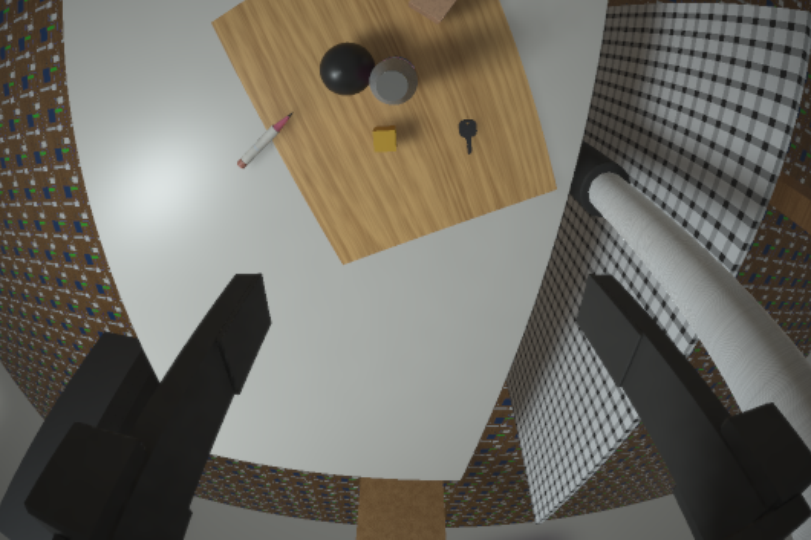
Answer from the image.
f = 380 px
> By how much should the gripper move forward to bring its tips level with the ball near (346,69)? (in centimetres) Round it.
Around 35 centimetres forward.
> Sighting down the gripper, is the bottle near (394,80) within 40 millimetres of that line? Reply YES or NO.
NO
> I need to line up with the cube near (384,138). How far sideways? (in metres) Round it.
Just about 0.03 metres left.
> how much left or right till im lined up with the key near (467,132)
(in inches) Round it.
3 inches right, approximately.
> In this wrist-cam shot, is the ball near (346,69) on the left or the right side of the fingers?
The answer is left.
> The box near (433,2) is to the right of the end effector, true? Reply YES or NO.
YES
